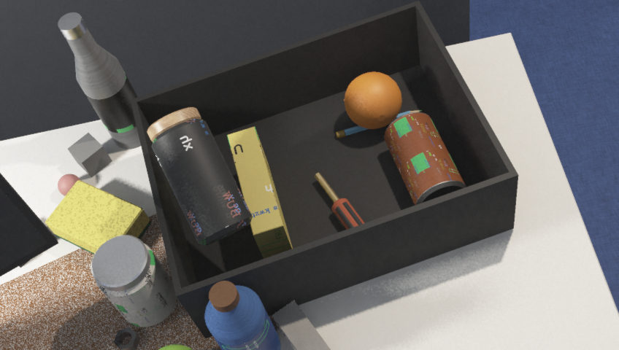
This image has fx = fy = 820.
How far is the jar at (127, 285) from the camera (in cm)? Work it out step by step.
Actual size ~ 6.9 cm
Endpoints: (110, 300), (158, 261)
Apparent size = sqrt((158 - 110)**2 + (300 - 261)**2) = 62 px
Distance = focal length * actual size / apparent size = 820 * 6.9 / 62 = 91.3 cm
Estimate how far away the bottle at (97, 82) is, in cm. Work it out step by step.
Actual size ~ 5.9 cm
Endpoints: (83, 91), (122, 68)
Apparent size = sqrt((122 - 83)**2 + (91 - 68)**2) = 45 px
Distance = focal length * actual size / apparent size = 820 * 5.9 / 45 = 107.5 cm
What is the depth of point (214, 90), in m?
1.086
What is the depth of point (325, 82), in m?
1.138
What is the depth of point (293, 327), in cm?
95.9
